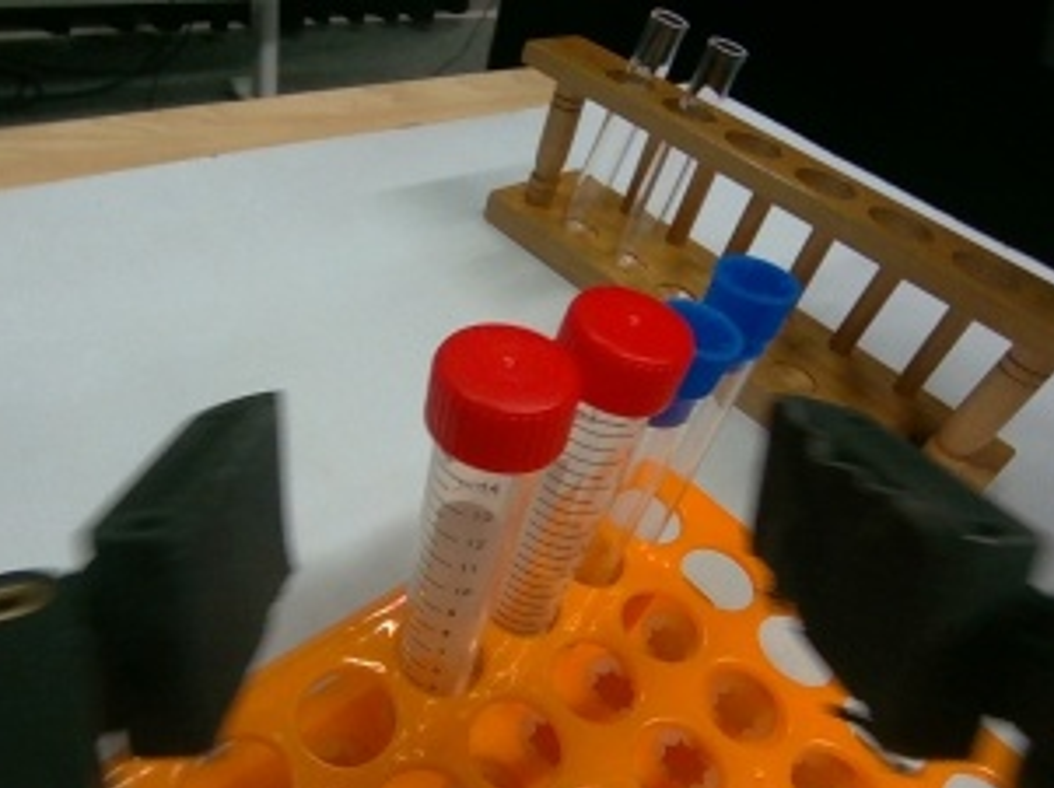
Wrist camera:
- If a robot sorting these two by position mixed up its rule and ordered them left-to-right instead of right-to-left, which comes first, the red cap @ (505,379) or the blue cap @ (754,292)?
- the red cap
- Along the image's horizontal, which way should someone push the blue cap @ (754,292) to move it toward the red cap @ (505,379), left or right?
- left
